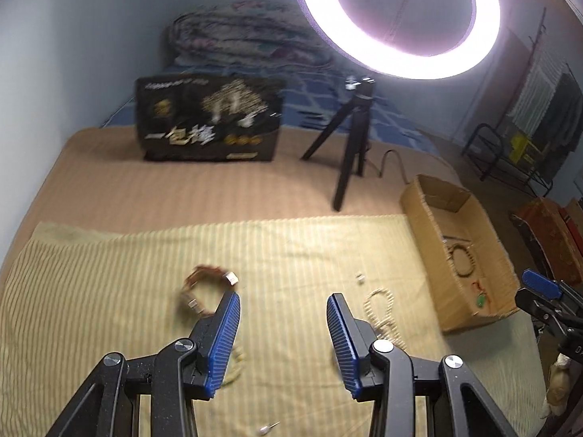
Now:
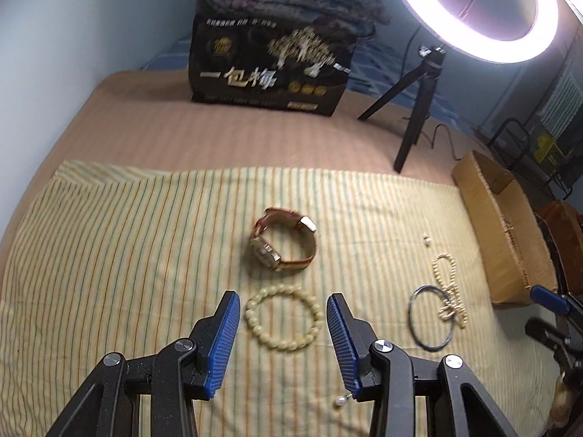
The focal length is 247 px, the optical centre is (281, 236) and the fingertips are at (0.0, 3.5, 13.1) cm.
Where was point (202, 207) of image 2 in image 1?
[146, 266]
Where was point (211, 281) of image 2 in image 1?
[153, 328]
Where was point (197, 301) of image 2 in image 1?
[143, 344]
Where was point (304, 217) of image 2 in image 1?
[227, 272]
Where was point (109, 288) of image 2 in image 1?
[78, 333]
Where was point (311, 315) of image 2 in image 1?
[234, 357]
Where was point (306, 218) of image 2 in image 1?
[230, 272]
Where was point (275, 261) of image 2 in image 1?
[199, 313]
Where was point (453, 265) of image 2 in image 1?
[391, 300]
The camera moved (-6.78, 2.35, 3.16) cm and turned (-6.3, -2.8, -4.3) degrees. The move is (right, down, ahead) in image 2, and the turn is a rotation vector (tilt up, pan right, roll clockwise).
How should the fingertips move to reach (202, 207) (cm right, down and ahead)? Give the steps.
Same point in image 1: (146, 266)
Lens distortion: too large to triangulate
Depth: about 23.3 cm
Right of the camera: about -7.7 cm
Down from the camera: about -2.9 cm
From the fingertips = (right, down, depth) - fingertips = (-7.7, -2.9, 23.3) - (0.0, 3.5, 13.1) = (-7.7, -6.4, 10.2) cm
Between the fingers? no
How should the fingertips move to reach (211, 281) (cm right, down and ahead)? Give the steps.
Same point in image 1: (153, 328)
Lens distortion: too large to triangulate
Depth: about 19.9 cm
Right of the camera: about -5.9 cm
Down from the camera: about 3.8 cm
From the fingertips = (right, down, depth) - fingertips = (-5.9, 3.8, 19.9) - (0.0, 3.5, 13.1) = (-5.9, 0.3, 6.8) cm
Between the fingers? no
